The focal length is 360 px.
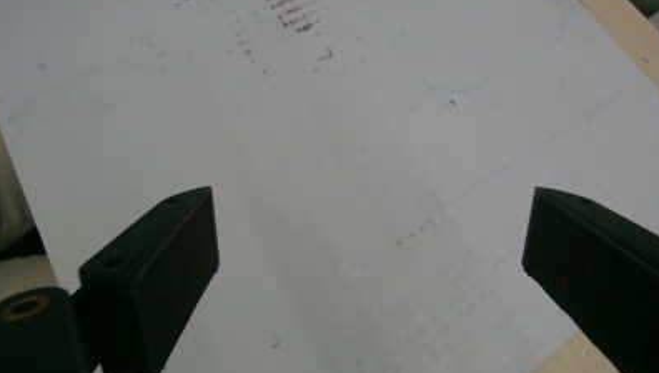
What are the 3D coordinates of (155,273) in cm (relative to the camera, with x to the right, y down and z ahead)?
(-3.3, 1.6, 6.8)

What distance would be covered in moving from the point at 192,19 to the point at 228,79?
0.068m

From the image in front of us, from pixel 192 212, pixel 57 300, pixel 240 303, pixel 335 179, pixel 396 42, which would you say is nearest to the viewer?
pixel 57 300

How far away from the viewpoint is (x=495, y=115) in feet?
1.002

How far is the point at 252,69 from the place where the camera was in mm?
296

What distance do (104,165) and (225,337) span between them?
0.149 m

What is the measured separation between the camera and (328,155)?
27.9cm

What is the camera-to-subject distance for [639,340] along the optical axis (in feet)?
0.211

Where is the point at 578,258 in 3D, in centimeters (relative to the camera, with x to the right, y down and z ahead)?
(5.4, 1.6, 7.8)

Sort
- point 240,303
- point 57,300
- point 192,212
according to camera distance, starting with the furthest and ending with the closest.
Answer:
point 240,303 → point 192,212 → point 57,300

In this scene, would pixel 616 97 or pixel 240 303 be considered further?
pixel 616 97

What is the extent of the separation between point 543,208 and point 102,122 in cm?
29.2

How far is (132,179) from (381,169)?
18.3cm

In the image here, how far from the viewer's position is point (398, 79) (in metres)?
0.307

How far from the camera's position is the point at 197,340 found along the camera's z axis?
0.230 metres

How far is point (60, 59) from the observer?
11.15 inches

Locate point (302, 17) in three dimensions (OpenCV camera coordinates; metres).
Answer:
(-0.024, -0.149, 0.318)

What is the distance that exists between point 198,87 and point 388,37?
169mm

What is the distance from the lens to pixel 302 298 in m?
0.244

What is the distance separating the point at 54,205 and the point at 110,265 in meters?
0.236

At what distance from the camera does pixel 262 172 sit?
0.885 ft

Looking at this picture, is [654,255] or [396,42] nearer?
[654,255]

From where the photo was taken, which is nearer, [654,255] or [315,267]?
[654,255]
